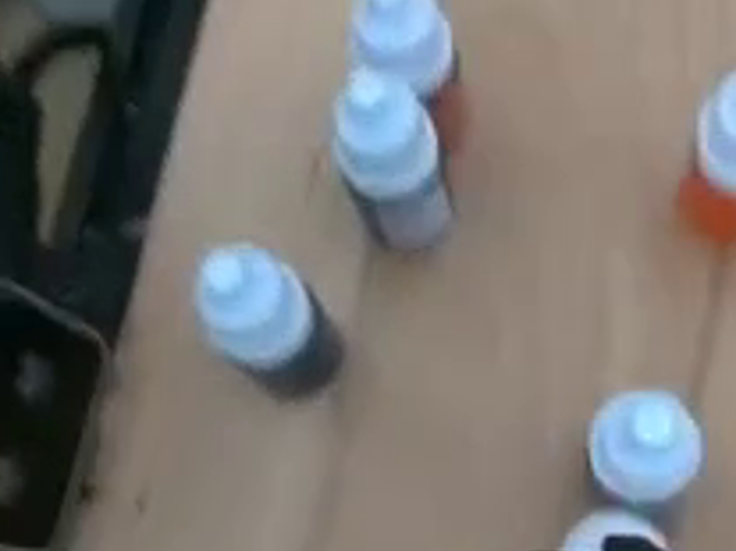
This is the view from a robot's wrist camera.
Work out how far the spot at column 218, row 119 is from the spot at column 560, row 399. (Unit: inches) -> 3.5 in
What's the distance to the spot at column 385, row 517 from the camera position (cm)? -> 21.2 cm
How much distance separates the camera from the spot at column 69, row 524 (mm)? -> 213 mm
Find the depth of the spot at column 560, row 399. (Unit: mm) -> 213 mm
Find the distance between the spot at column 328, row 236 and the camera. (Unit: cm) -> 23.1 cm
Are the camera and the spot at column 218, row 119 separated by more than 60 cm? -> nope
